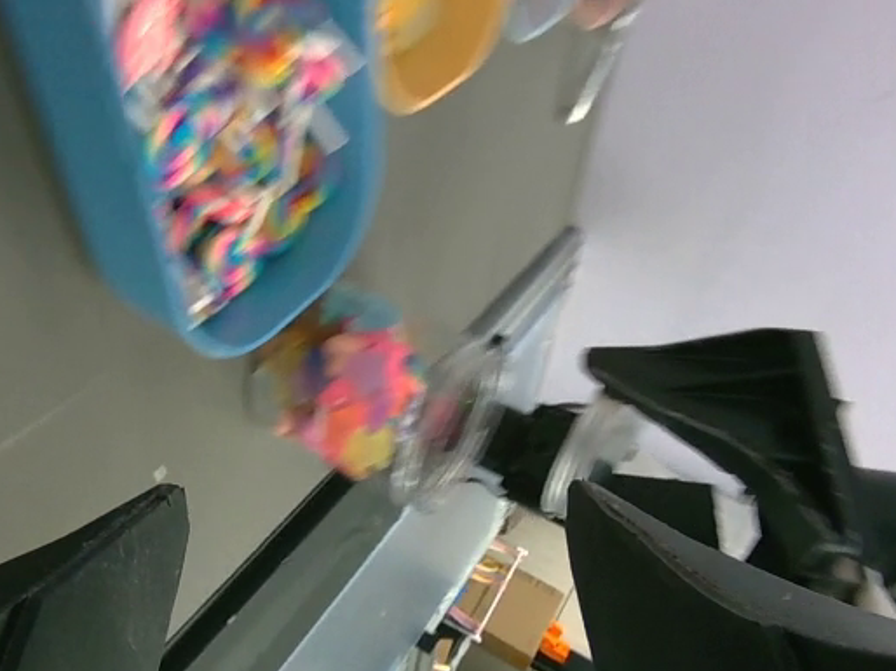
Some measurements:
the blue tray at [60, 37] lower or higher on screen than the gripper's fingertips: Higher.
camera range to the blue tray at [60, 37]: 14.8 centimetres.
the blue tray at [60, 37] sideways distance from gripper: Left 7.0 centimetres.
